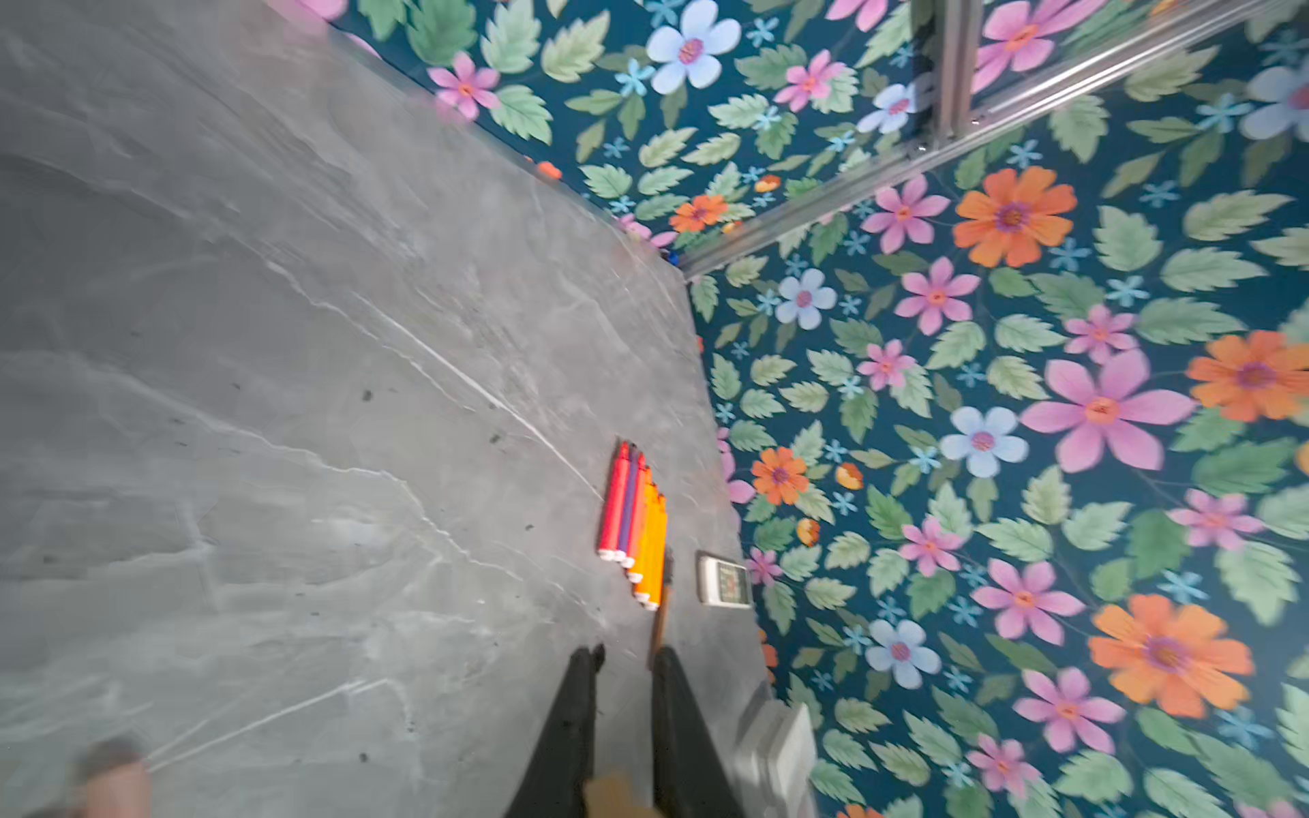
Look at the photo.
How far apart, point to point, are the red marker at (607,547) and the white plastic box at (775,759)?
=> 342mm
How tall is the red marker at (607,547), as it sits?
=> 15mm
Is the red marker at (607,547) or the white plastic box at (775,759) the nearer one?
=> the red marker
